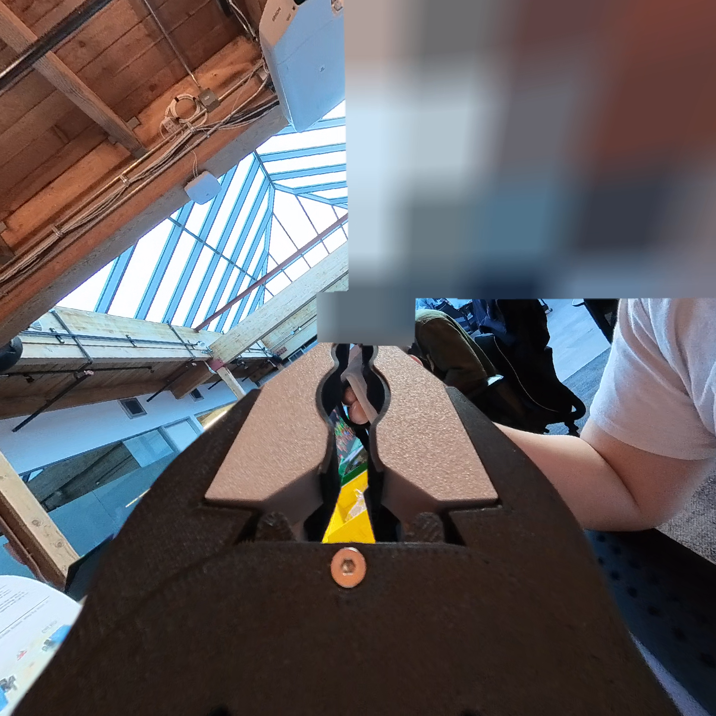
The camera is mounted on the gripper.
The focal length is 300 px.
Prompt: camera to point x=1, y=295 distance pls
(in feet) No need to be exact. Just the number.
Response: 7

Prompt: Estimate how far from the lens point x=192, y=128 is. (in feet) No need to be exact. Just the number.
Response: 7

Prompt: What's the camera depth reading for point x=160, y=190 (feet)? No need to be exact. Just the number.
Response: 7

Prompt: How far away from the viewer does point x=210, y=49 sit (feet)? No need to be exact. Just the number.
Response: 7

